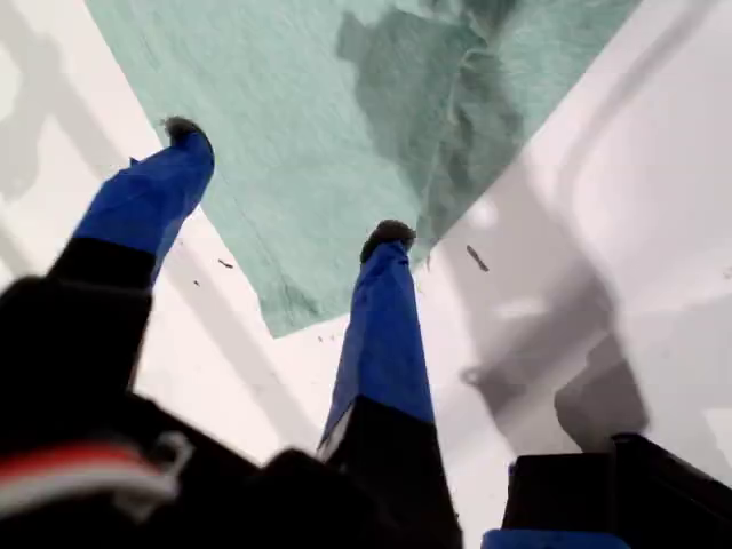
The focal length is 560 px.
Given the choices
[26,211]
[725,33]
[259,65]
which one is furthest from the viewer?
[26,211]

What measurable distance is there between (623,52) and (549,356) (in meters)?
0.13

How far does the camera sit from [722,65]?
189 mm

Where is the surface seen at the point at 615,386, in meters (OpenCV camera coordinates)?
(0.114, 0.050, 0.256)

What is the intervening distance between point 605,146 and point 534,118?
2.9 centimetres

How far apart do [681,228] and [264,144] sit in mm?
184

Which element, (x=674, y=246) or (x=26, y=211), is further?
(x=26, y=211)

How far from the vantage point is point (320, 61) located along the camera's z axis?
24.3 cm

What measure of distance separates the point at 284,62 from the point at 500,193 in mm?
112

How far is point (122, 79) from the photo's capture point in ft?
0.95

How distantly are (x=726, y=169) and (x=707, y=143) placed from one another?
0.01 meters

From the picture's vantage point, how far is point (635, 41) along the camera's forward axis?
0.643 ft

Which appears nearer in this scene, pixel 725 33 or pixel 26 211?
pixel 725 33

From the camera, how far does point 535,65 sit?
210mm

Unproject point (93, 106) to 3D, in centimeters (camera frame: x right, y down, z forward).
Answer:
(-14.6, -9.1, 30.6)

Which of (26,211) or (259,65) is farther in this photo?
(26,211)

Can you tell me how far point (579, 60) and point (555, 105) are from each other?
18 millimetres

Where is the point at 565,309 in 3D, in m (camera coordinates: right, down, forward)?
(0.090, 0.015, 0.250)

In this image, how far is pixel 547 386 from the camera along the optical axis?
270mm

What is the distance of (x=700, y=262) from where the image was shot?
0.22 m

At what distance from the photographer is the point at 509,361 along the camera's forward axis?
10.73 inches

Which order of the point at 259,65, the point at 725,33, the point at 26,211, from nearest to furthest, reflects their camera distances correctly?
the point at 725,33
the point at 259,65
the point at 26,211

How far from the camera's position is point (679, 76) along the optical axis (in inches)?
7.67
